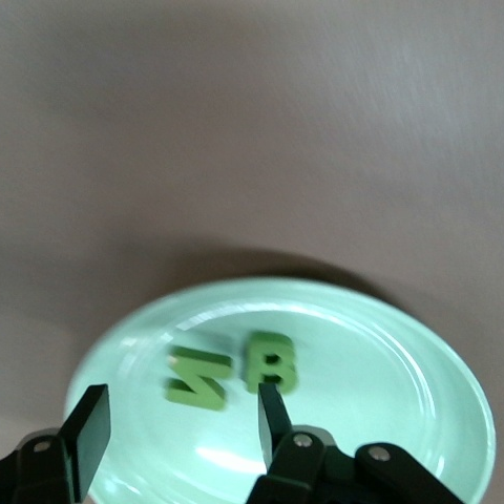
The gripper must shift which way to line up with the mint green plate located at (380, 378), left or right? right
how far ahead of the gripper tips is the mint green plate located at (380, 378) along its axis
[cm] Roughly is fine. 2 centimeters
